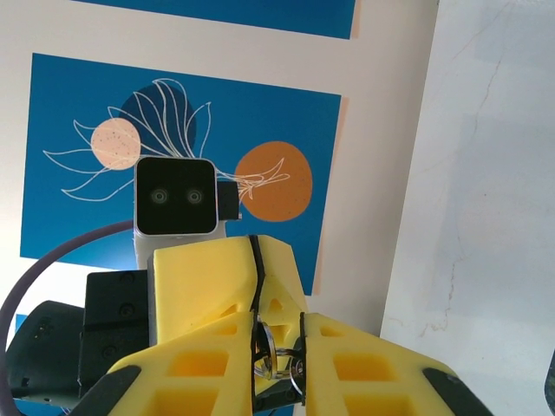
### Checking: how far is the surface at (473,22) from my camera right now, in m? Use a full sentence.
The distance from the camera to the surface at (473,22) is 0.452 metres.

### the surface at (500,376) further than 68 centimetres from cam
no

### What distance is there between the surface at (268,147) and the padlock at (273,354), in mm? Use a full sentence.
The segment joining the surface at (268,147) and the padlock at (273,354) has a length of 598 millimetres.

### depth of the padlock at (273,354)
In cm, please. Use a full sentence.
The range from the camera to the padlock at (273,354) is 10.1 centimetres.

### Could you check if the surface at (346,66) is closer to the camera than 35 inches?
yes

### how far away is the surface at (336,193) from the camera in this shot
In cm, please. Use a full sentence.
From the lens, the surface at (336,193) is about 68.3 centimetres away.

